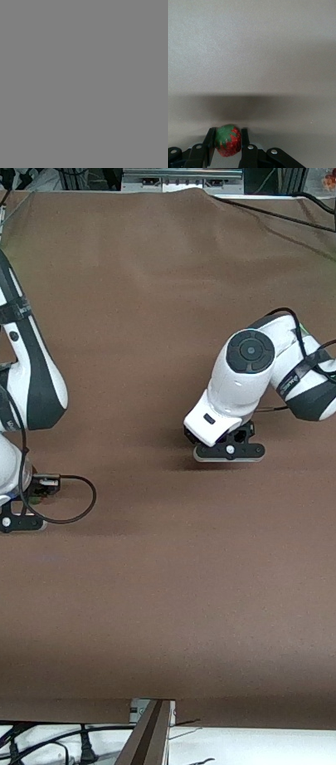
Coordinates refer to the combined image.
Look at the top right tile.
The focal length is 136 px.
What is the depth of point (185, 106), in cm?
15.2
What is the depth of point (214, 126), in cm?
15.7
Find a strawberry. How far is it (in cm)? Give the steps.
Location: (228, 140)
Edge pixels: (228, 124), (228, 156)
Apparent size = 156 - 124 = 32 px
Actual size ≈ 3.2 cm
Distance from the camera = focal length × actual size / apparent size = 136 × 3.2 / 32 = 13.6 cm
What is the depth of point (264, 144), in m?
0.163
